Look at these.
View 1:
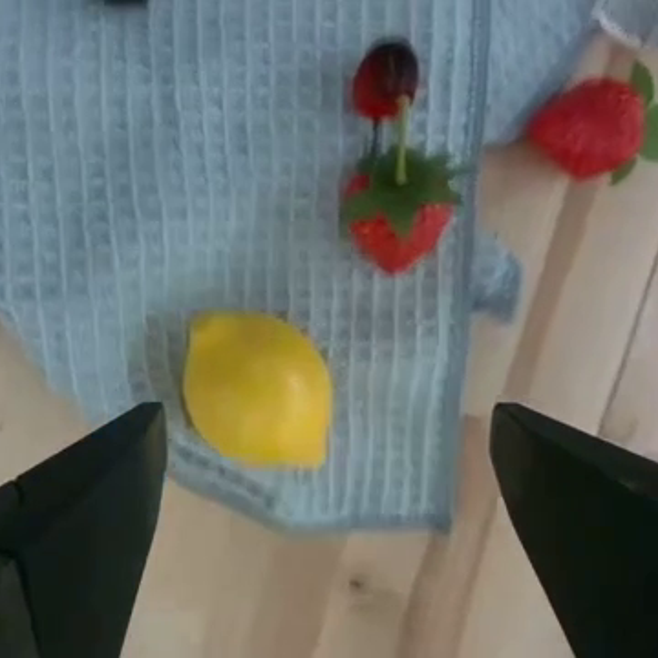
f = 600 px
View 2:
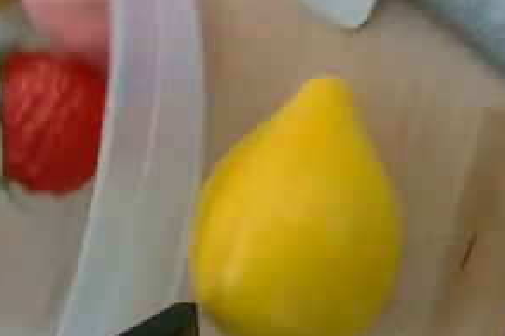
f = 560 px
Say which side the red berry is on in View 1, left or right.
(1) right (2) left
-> (1) right
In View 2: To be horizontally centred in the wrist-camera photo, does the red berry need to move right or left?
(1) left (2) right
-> (2) right
